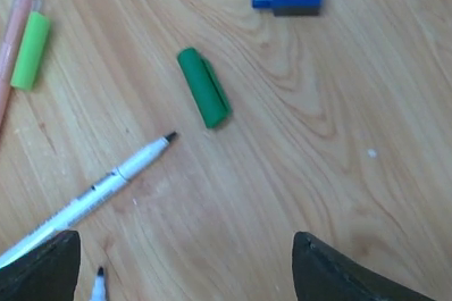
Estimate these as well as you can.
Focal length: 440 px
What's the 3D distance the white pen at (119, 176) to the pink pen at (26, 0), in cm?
11.7
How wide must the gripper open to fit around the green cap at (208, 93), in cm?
1.4
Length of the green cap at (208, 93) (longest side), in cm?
4.2
